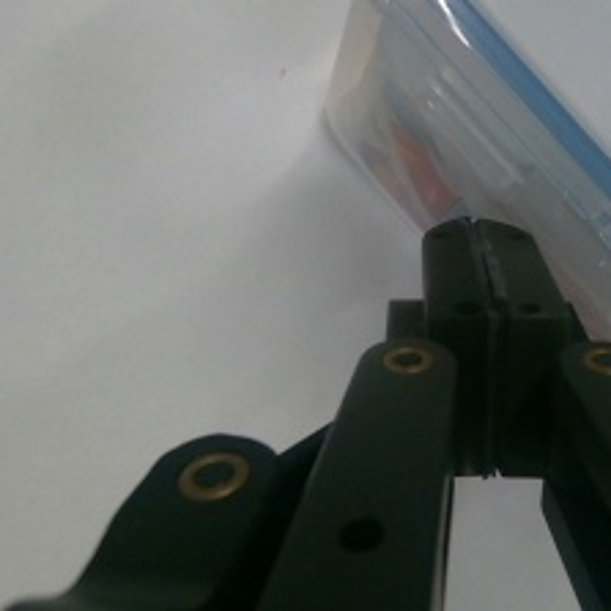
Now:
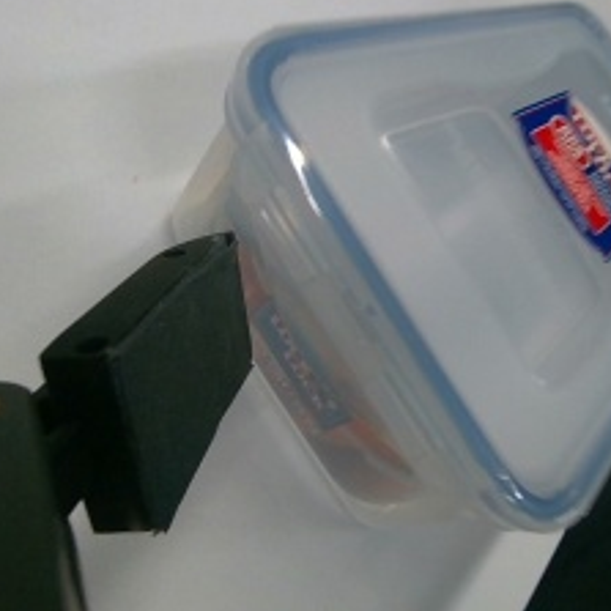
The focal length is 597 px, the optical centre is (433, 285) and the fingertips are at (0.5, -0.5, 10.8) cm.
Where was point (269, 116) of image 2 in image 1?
out of view
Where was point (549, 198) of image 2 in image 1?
out of view
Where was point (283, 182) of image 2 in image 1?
[446, 53]
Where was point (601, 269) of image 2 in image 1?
out of view
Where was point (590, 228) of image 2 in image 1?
out of view
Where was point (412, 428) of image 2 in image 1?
out of view
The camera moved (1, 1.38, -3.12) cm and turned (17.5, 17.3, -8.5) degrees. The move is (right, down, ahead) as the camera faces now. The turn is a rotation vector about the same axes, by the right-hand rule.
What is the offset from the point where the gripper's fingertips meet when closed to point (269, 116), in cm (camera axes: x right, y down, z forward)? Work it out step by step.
In image 1: out of view, so can't triangulate
Depth by eye ≈ 11.3 cm
Right of the camera = (x − centre x) × depth / focal length = (269 − 433) × 11.3 / 597 = -3.1 cm
Down from the camera = (y − centre y) × depth / focal length = (116 − 285) × 11.3 / 597 = -3.2 cm
Offset = (right, down, depth) − fingertips = (-3.1, -3.2, 11.3) − (0.5, -0.5, 10.8) = (-3.6, -2.7, 0.5) cm
Between the fingers? no
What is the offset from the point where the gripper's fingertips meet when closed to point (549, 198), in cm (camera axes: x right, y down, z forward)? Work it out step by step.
In image 1: out of view, so can't triangulate
Depth by eye ≈ 16.5 cm
Right of the camera = (x − centre x) × depth / focal length = (549 − 433) × 16.5 / 597 = 3.2 cm
Down from the camera = (y − centre y) × depth / focal length = (198 − 285) × 16.5 / 597 = -2.4 cm
Offset = (right, down, depth) − fingertips = (3.2, -2.4, 16.5) − (0.5, -0.5, 10.8) = (2.7, -1.9, 5.7) cm
Between the fingers? no
